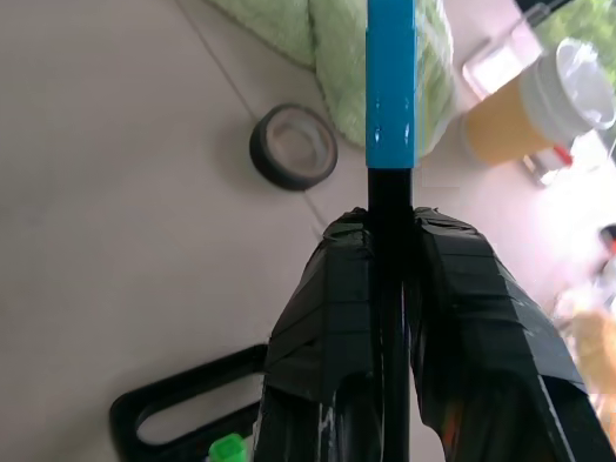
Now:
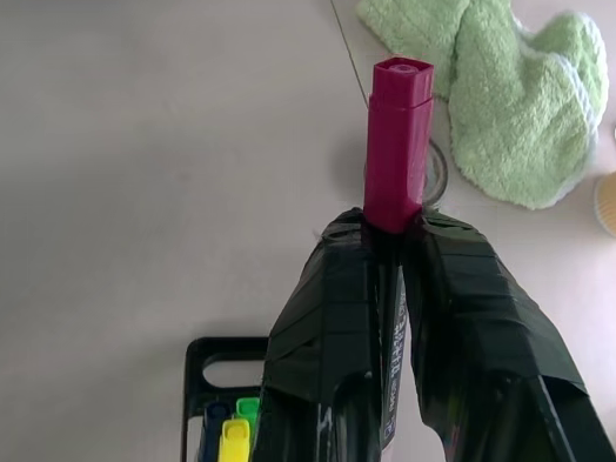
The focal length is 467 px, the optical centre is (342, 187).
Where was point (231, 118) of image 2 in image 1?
[80, 130]
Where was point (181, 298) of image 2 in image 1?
[80, 358]
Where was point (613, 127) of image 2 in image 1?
[460, 68]
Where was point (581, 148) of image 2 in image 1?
[444, 91]
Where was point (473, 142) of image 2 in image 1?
[351, 105]
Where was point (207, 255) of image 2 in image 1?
[99, 298]
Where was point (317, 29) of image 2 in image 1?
[157, 13]
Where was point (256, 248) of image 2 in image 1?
[156, 272]
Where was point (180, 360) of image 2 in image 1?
[102, 429]
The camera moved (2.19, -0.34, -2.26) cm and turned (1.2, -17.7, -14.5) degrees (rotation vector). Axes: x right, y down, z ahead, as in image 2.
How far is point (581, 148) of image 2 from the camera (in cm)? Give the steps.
Match in image 1: (444, 91)
Lens distortion: small
Without the rotation = (444, 91) rotated by (-1.2, 17.7, 14.5) degrees = (633, 141)
Parallax in x = 633 − 581 = 52 px
Pixels from centre = 633 − 342 = 291 px
Depth = (focal length × move right − pixels from centre × move ahead) ÷ parallax = (467 × 2.19 − 291 × (-2.26)) ÷ 52 = (1022.73 − (-657.66)) ÷ 52 = 1680.39 ÷ 52 = 32.3 cm
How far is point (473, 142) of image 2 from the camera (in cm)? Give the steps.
Match in image 1: (351, 105)
Lens distortion: small
Without the rotation = (351, 105) rotated by (-1.2, 17.7, 14.5) degrees = (520, 134)
Parallax in x = 520 − 473 = 47 px
Pixels from centre = 520 − 342 = 178 px
Depth = (focal length × move right − pixels from centre × move ahead) ÷ parallax = (467 × 2.19 − 178 × (-2.26)) ÷ 47 = (1022.73 − (-402.28)) ÷ 47 = 1425.01 ÷ 47 = 30.3 cm
